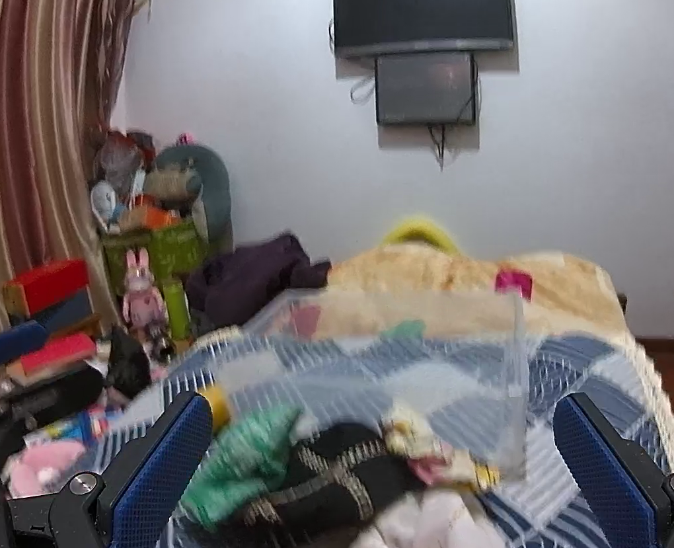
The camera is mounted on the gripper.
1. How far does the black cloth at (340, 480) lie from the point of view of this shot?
210 mm
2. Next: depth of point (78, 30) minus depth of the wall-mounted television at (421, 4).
219 mm
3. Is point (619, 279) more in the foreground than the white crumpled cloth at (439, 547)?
no
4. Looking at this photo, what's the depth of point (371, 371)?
413 mm
